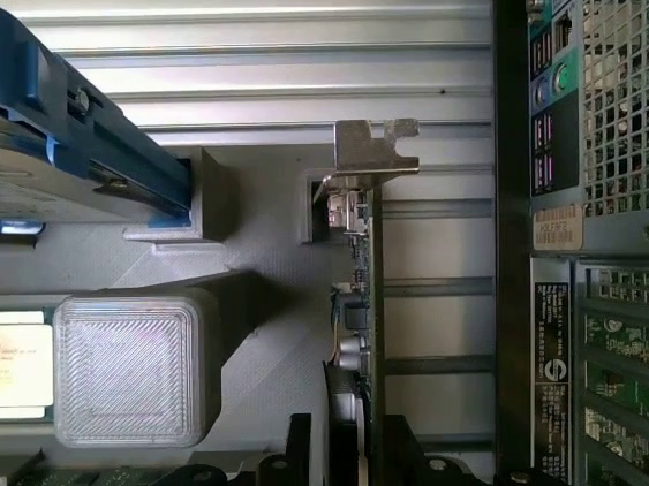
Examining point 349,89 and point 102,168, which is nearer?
point 102,168

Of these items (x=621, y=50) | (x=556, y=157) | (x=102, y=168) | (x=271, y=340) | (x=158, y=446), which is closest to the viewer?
(x=158, y=446)

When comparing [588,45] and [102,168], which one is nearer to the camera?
[102,168]

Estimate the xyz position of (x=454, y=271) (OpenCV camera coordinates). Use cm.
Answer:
(6.6, 1.4, 23.0)

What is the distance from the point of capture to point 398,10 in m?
0.233

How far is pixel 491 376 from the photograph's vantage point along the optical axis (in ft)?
0.749

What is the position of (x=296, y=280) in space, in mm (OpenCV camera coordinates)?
(-14, 18, 222)

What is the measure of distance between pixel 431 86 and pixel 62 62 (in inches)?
7.22

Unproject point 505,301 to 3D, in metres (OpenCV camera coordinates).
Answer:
(0.084, 0.027, 0.212)

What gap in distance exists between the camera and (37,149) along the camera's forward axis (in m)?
0.094

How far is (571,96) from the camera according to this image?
18.2 centimetres

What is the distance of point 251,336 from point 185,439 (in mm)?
140

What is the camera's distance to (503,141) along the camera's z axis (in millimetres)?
214

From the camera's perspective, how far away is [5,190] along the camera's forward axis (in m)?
0.131

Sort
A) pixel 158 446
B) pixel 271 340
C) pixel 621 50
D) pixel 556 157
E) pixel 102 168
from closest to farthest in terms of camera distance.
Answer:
pixel 158 446, pixel 102 168, pixel 621 50, pixel 556 157, pixel 271 340

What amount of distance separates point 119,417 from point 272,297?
14.2 cm

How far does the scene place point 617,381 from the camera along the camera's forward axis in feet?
0.682

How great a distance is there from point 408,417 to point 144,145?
6.97 inches

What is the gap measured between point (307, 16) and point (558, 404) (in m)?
0.225

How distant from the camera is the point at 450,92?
0.233 meters

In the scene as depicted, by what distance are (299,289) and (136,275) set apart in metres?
0.080

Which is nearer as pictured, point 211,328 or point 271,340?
point 211,328

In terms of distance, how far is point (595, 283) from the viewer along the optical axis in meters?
0.200
